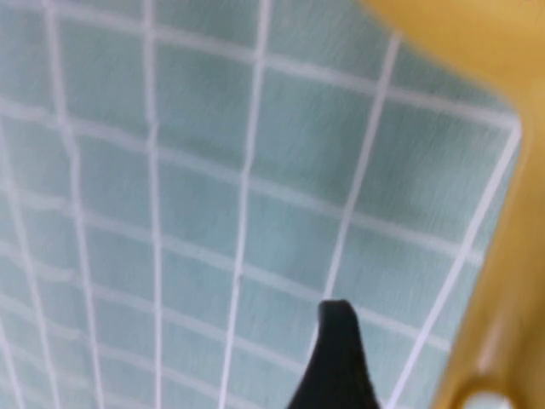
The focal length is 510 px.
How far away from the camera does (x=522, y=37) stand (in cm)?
16.0

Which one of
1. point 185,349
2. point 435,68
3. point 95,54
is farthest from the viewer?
point 185,349

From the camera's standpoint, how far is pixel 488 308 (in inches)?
8.59

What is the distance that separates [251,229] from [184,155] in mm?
50

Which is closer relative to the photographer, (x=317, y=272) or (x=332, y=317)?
(x=332, y=317)

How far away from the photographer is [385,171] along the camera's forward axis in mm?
209

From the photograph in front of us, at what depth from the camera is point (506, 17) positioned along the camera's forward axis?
0.159m

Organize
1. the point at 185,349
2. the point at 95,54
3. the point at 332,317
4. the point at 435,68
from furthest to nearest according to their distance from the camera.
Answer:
the point at 185,349 → the point at 95,54 → the point at 435,68 → the point at 332,317

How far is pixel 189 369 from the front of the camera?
14.02 inches

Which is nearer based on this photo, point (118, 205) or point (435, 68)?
point (435, 68)

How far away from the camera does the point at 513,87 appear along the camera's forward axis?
16.9 centimetres

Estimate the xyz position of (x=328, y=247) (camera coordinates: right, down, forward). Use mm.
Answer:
(28, 17, 244)

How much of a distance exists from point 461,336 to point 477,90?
0.374 feet

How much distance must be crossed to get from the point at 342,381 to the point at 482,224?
5.69 inches

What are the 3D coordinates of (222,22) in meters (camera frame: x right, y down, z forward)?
(-0.019, -0.075, 0.205)

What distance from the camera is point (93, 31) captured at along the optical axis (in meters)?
0.236

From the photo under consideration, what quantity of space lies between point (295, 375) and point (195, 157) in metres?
0.146

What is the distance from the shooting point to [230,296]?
0.296 metres

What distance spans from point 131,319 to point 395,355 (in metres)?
0.184

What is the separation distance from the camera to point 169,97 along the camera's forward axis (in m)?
0.238

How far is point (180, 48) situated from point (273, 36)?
0.045 meters

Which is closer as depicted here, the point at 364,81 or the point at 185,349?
the point at 364,81

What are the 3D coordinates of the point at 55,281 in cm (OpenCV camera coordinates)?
(-15.4, 5.0, 37.3)
